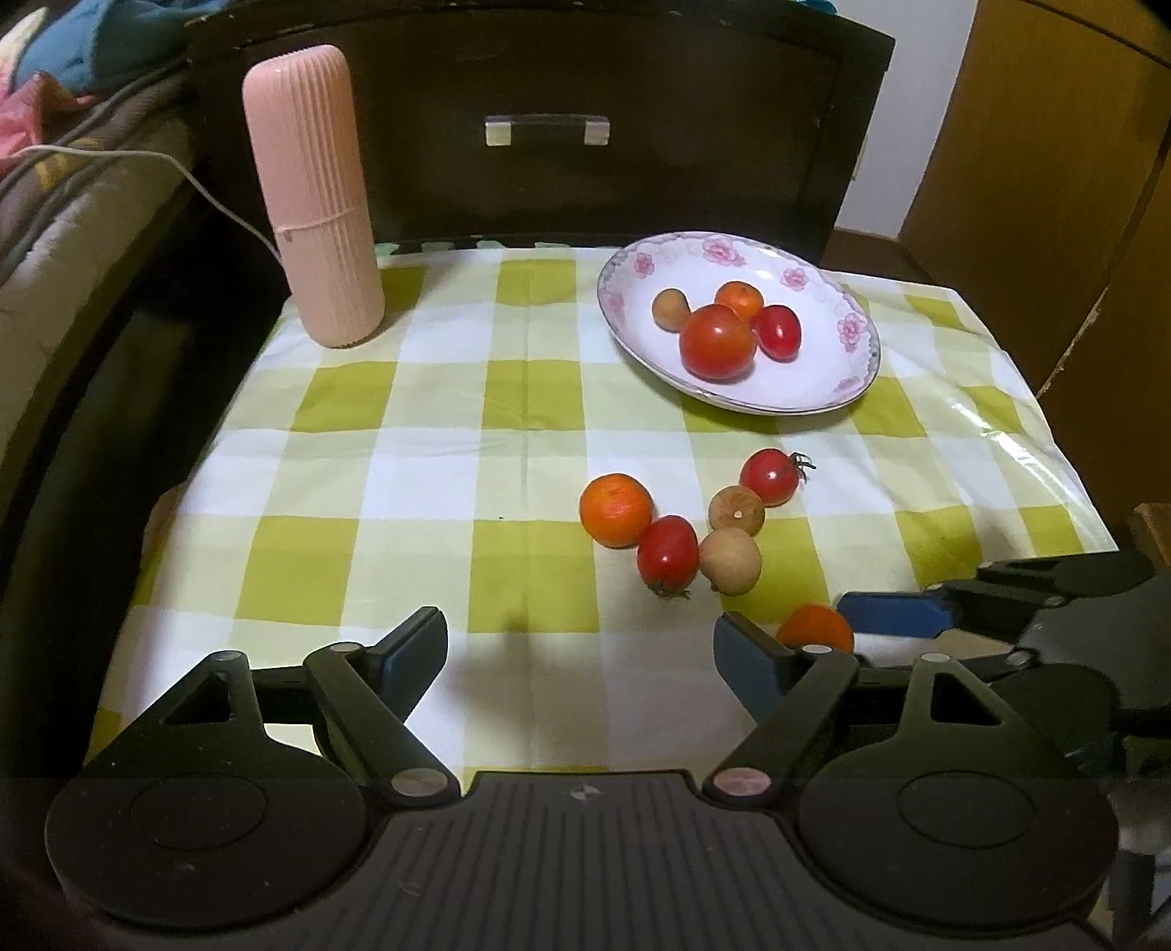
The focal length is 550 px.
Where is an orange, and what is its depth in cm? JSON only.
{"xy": [615, 510], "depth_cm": 23.4}
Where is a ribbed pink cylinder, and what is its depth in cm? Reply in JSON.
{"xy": [298, 97], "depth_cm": 18.5}
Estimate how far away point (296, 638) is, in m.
0.210
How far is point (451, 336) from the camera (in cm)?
32.8
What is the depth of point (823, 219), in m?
0.423
